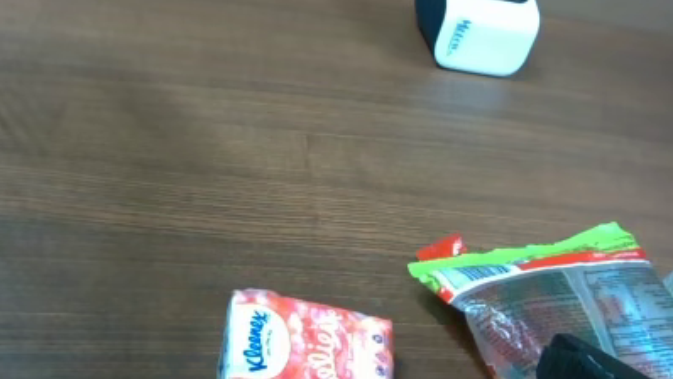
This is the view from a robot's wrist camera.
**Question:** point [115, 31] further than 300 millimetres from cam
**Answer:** Yes

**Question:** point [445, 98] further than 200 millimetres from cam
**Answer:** Yes

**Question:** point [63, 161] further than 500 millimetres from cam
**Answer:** No

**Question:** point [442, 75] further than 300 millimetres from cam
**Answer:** Yes

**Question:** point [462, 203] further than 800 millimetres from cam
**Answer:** No

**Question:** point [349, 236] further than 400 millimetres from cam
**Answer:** No

